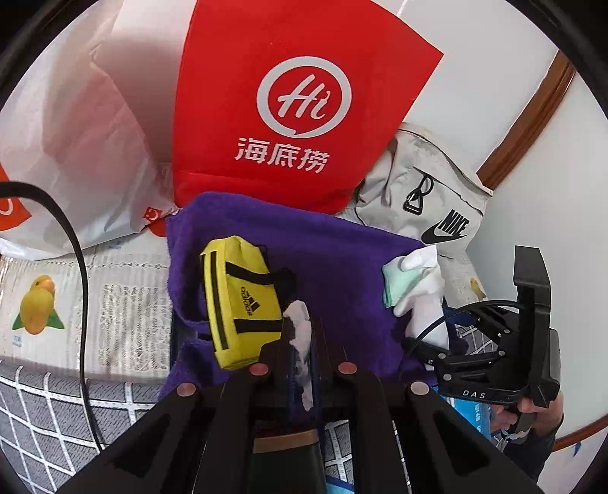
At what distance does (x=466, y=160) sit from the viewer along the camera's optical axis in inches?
17.92

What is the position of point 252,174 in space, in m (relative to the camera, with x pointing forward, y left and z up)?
(0.234, 0.051, 0.095)

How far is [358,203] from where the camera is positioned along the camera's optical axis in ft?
1.164

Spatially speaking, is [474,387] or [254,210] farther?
[254,210]

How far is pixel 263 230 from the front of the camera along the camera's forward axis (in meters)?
0.254

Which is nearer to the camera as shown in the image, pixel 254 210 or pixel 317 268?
pixel 254 210

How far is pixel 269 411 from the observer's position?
6.1 cm

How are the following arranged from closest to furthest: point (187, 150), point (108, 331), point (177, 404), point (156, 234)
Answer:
point (177, 404) < point (108, 331) < point (187, 150) < point (156, 234)

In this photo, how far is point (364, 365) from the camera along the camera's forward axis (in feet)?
0.720

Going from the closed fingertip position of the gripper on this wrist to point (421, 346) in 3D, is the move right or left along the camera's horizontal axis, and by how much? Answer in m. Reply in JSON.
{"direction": "right", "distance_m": 0.117}

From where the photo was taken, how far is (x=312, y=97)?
0.168 m

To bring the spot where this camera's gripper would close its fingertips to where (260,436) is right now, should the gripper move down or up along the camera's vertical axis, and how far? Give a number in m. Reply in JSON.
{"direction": "down", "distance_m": 0.067}

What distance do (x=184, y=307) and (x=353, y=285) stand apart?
192mm

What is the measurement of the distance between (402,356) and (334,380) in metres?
0.213

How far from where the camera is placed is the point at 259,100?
16.2cm

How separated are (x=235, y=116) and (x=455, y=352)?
0.368 metres

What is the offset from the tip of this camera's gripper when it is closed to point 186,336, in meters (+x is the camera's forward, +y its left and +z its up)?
(0.021, 0.083, -0.018)

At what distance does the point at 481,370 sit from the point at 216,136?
314 mm

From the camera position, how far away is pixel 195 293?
17.0cm

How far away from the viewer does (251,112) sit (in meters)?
0.172

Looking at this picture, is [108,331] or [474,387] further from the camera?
[108,331]

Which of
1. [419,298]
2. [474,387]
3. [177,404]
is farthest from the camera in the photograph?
[419,298]

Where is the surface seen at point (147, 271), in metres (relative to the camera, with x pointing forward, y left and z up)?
(0.194, 0.150, -0.008)

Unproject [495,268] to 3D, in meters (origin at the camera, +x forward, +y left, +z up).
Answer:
(0.508, -0.574, -0.012)

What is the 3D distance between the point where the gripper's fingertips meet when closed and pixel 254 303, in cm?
7.1

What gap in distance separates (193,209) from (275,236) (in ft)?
0.314

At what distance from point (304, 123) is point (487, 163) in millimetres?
620
